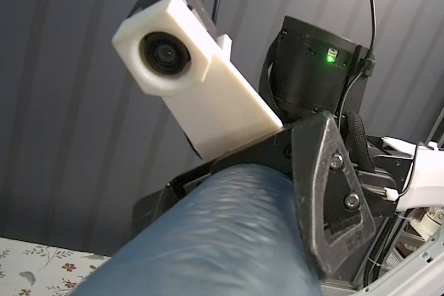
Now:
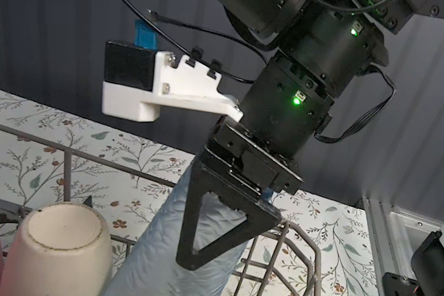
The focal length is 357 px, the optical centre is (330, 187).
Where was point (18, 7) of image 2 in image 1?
out of view
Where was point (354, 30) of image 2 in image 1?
moved
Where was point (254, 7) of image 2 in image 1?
moved
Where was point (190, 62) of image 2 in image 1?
moved
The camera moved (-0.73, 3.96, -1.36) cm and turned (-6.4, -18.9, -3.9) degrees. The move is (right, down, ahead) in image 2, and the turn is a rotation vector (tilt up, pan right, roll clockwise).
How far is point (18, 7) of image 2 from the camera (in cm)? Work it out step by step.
Same point in image 1: out of view, so can't triangulate
Depth by eye ≈ 57.1 cm
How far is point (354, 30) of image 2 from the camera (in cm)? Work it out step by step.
Same point in image 1: it moved, so can't triangulate
Depth by eye ≈ 24.4 cm
